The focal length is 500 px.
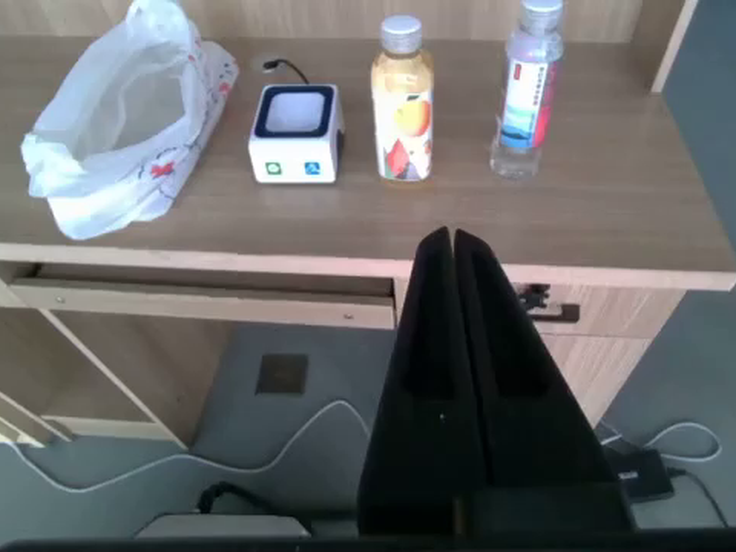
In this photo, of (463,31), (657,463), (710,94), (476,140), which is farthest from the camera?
(710,94)

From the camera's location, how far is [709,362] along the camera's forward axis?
1178 mm

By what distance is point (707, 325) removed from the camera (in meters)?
1.233

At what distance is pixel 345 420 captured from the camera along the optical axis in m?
1.129

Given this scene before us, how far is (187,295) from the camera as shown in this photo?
63.2 cm

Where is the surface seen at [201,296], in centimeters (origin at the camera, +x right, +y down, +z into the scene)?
(-20.3, 2.5, 62.9)

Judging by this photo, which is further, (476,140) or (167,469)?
(167,469)

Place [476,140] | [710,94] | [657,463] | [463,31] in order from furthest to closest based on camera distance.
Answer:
[710,94] → [657,463] → [463,31] → [476,140]

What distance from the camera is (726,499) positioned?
1.001m

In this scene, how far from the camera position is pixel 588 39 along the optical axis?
756 millimetres

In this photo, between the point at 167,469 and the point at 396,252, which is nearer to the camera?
the point at 396,252

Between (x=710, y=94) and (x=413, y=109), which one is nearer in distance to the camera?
(x=413, y=109)

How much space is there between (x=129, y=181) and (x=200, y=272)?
0.466 ft

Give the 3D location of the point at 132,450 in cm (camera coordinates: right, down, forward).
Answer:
(-51.7, 38.5, 113.9)

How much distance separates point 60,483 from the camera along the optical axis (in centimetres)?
111.3

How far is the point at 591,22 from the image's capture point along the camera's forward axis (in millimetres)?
736

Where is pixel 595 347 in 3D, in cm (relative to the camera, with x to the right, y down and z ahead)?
(28.7, 9.0, 60.6)

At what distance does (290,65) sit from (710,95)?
171.6cm

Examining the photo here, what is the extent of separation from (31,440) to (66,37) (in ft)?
2.795

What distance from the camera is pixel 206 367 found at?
1.205m

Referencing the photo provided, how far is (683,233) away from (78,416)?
1.159 metres

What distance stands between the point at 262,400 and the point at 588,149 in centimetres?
89.3

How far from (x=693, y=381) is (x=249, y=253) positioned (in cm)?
114.8
